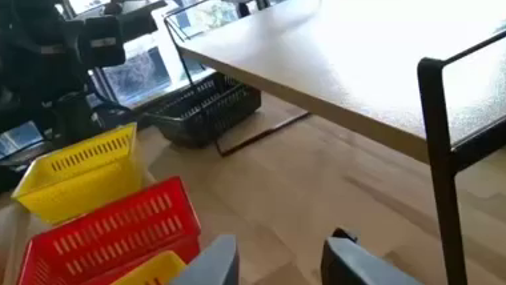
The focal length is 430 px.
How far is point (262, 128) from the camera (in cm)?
58.9
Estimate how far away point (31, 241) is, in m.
0.394
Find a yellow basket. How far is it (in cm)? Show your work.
Pixel: (87, 175)
Edges: (18, 201), (137, 157)
Size in pixels = √((137 − 18)² + (201 − 157)²) = 127 px
True size ≈ 14.7 cm
Distance from the camera = focal length × true size / size in pixels = 430 × 14.7 / 127 = 49.8 cm
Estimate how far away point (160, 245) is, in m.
0.427
